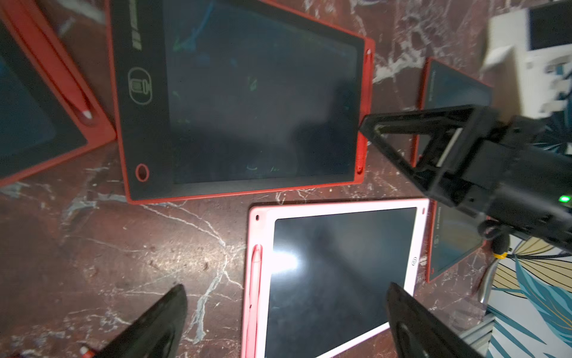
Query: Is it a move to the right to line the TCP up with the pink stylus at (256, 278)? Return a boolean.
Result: False
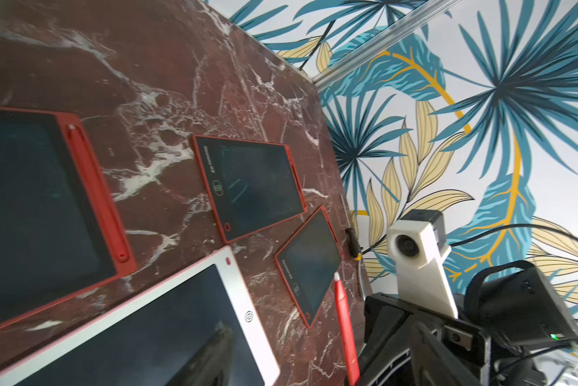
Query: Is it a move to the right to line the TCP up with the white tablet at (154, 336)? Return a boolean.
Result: False
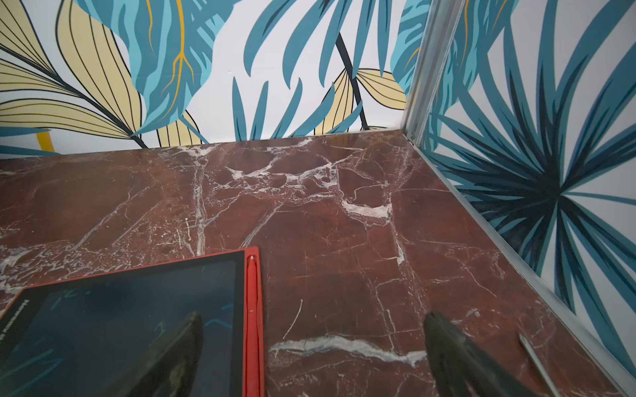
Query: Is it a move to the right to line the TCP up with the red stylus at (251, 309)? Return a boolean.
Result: False
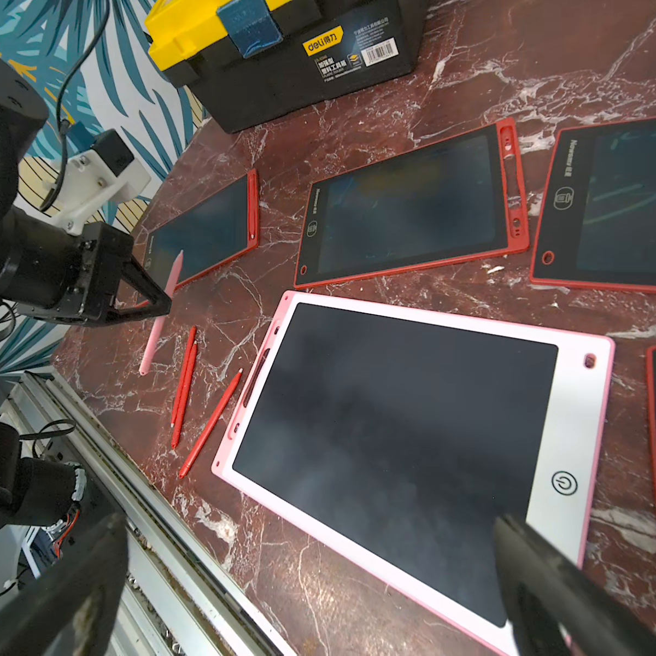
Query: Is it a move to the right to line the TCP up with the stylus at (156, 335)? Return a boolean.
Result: False
